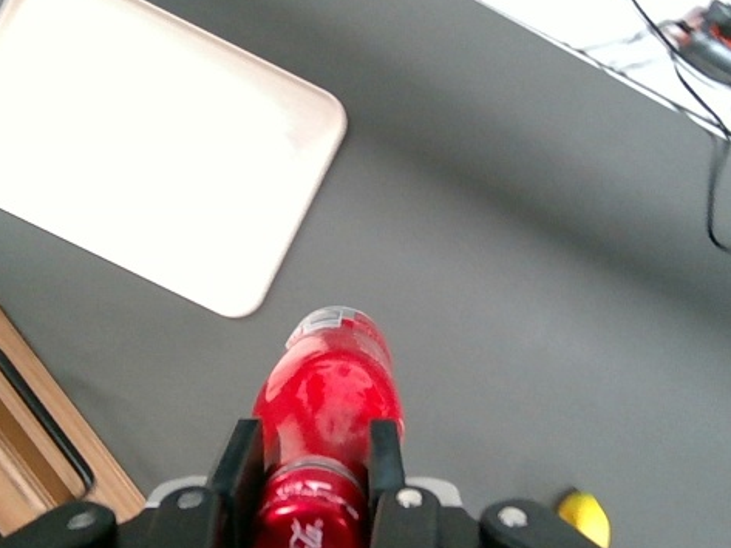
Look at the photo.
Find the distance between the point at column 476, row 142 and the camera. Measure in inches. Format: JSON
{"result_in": 26.2}
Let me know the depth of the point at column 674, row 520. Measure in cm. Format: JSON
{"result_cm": 71.1}
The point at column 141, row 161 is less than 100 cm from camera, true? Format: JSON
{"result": true}
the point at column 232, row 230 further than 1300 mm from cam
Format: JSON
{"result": false}
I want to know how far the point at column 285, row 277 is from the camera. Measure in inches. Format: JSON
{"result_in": 25.6}
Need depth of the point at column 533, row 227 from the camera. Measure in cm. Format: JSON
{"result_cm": 67.7}
